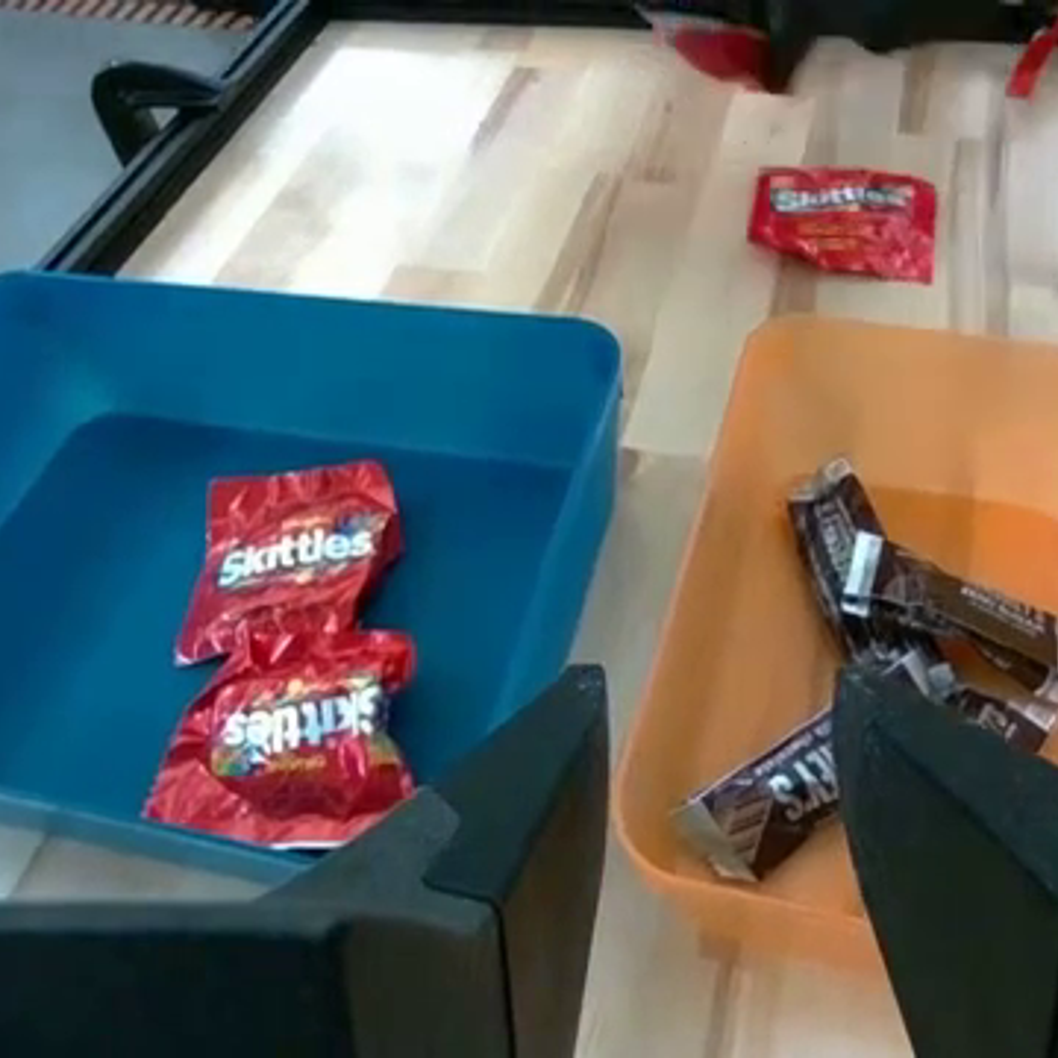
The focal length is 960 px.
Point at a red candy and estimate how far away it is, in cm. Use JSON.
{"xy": [847, 218], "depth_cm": 43.1}
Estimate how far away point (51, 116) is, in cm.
231.6
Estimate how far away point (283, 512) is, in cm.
34.3
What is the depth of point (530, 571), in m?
0.335
